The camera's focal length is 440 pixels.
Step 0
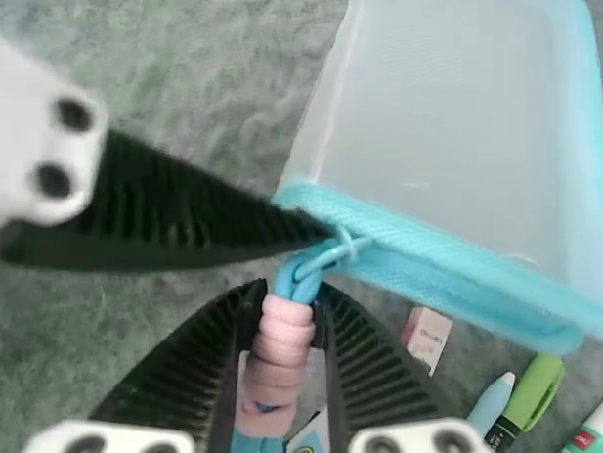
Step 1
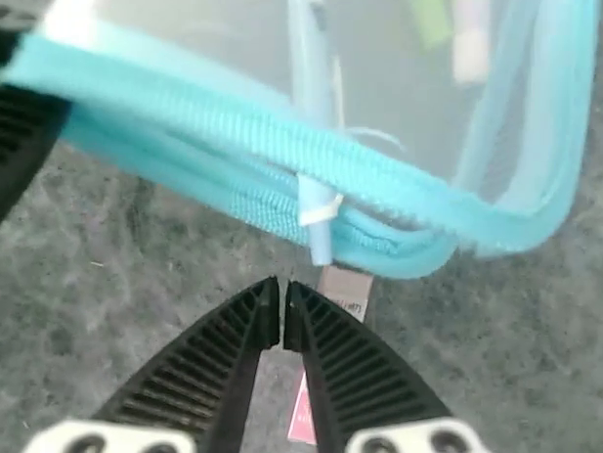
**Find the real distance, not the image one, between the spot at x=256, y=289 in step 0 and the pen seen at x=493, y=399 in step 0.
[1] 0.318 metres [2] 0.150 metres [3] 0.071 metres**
2

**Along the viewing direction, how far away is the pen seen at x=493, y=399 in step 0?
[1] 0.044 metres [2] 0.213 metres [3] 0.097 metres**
2

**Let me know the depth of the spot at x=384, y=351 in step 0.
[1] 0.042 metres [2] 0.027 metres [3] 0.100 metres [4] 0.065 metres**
3

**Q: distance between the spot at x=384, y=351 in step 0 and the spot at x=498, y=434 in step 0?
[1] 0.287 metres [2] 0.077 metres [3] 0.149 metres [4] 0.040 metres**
3

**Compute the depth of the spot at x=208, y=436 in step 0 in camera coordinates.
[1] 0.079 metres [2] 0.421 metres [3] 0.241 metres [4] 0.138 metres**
1

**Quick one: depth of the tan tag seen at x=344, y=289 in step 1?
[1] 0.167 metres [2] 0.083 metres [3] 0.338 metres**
1

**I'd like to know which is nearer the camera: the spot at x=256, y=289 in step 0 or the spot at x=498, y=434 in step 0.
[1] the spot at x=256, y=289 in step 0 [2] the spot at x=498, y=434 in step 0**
1

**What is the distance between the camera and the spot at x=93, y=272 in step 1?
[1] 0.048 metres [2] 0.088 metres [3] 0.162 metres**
3

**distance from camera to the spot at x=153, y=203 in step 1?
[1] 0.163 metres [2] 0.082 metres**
1

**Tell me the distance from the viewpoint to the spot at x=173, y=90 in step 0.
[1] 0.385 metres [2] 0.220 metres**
2

